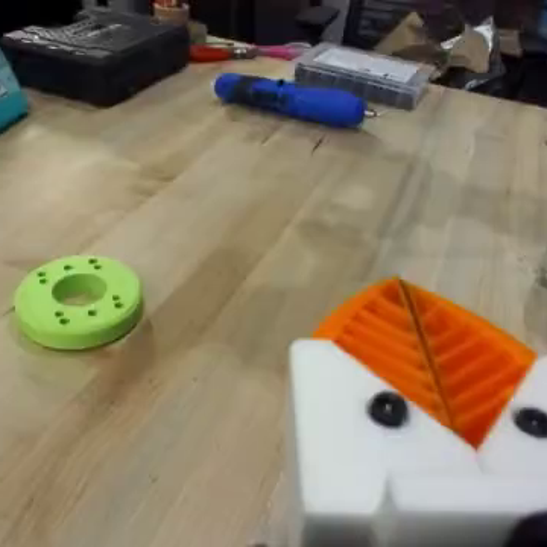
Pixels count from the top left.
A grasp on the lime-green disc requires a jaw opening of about 8.6cm.
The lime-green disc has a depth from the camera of 41.8cm.
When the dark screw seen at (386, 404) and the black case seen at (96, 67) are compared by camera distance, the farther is the black case.
